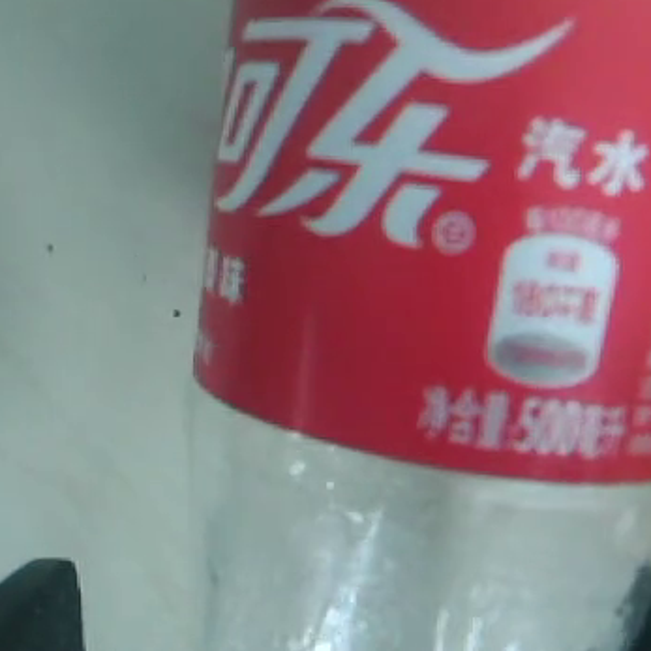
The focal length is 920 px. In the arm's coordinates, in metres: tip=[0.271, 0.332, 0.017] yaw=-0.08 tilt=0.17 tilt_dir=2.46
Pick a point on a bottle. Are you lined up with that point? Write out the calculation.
Bottle: at (488, 211)
Going straight down, the gripper lands at: (349, 616)
Gap right in the picture ≈ 0.015 m
Gap up in the picture ≈ 0.055 m
Picture right, in the arm's axes = (cos(yaw), sin(yaw)) = (cos(-0.08), sin(-0.08)) = (0.997, -0.080)
Picture up, in the arm's axes = (-sin(yaw), cos(yaw)) = (0.080, 0.997)
Move = gap right × picture right + gap up × picture up = 0.015 × (0.997, -0.080) + 0.055 × (0.080, 0.997) = (0.019, 0.054) m
Target = tip + move = (0.271, 0.332) + (0.019, 0.054) = (0.290, 0.386) m
Length of the move = √(0.019² + 0.054²) = 0.057 m
Lined up (within 0.02 m)? 0.057 ≥ 0.02, so no
